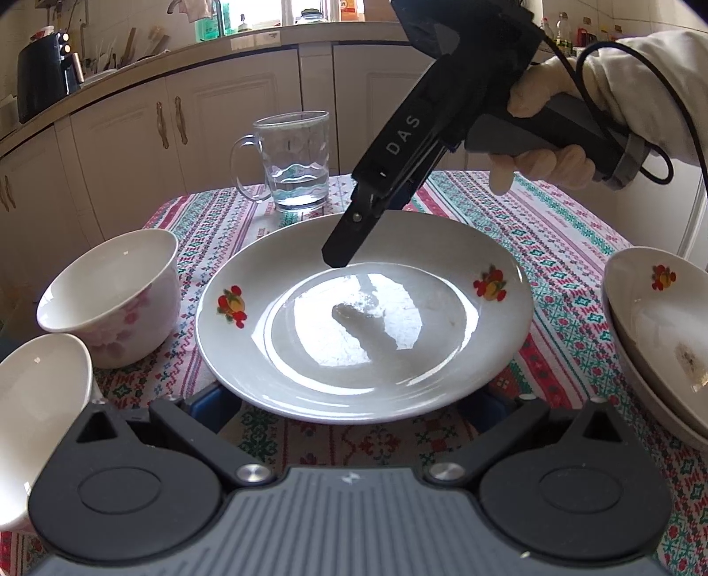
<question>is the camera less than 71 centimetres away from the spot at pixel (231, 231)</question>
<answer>yes</answer>
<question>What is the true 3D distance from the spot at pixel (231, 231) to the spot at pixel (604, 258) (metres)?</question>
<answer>about 0.365 metres</answer>
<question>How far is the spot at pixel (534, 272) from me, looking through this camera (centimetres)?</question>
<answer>about 23.1 centimetres</answer>
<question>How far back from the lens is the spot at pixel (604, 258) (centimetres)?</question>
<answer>about 24.1 centimetres</answer>
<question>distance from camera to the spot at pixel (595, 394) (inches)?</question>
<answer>about 5.4 inches</answer>
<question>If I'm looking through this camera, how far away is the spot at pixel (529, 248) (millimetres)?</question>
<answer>about 261 millimetres</answer>
